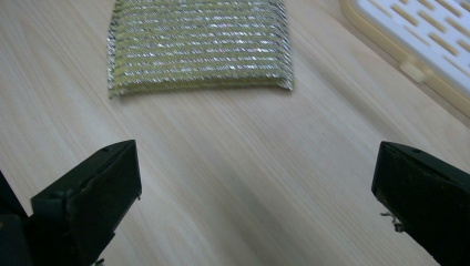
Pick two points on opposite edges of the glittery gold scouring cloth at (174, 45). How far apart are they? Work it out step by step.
True size ≈ 13.7 cm
Opposite edges: (109, 48), (289, 41)
Size in pixels = √((289 − 109)² + (48 − 41)²) = 180 px
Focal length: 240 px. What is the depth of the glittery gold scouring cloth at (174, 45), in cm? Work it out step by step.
Depth = focal length × true size ÷ size in pixels = 240 × 13.7 ÷ 180 = 18.3 cm
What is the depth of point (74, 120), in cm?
17.0
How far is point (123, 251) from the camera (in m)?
0.15
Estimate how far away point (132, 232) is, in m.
0.15
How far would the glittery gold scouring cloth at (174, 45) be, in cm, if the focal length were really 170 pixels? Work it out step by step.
Depth = focal length × true size ÷ size in pixels = 170 × 13.7 ÷ 180 = 12.9 cm
